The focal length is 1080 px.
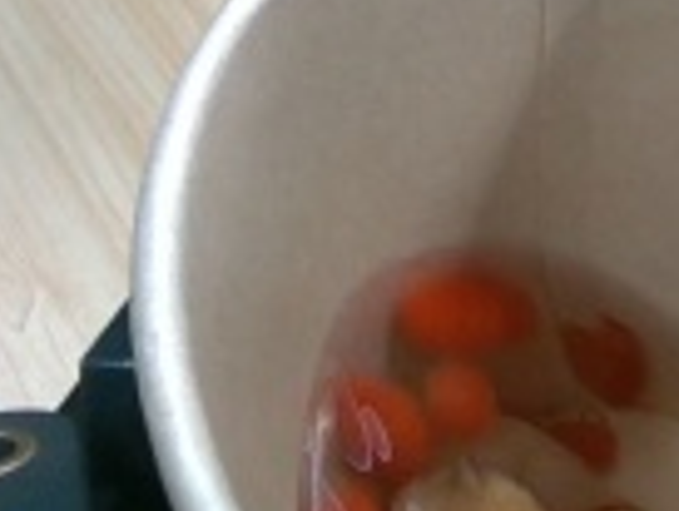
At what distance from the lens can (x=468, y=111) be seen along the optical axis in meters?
0.118

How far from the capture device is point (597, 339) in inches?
5.49

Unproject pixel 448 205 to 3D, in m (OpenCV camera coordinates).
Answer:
(0.013, -0.006, 0.125)

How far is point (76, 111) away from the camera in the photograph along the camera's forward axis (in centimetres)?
52.2

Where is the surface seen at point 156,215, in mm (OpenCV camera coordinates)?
(-12, -3, 74)

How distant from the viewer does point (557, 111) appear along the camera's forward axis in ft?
0.406

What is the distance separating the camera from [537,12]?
112 millimetres

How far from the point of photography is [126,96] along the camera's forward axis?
53.9cm

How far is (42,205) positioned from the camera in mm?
481

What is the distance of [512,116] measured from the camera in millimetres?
122

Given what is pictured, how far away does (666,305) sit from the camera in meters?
0.136

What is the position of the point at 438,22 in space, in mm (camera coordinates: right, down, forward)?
(10, -23, 105)
